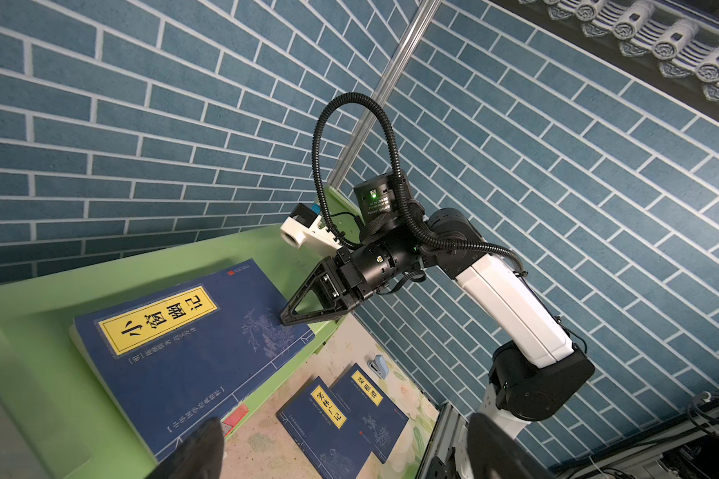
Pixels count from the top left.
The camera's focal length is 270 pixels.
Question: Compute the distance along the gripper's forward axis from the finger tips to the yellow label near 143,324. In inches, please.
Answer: 5.3 inches

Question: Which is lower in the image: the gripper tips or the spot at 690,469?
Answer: The spot at 690,469

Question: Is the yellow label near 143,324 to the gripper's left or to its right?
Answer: Left

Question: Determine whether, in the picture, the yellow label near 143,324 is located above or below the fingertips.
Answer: Above

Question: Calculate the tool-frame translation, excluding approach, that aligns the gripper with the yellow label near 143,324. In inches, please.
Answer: 6.7 inches to the left and 2.3 inches down

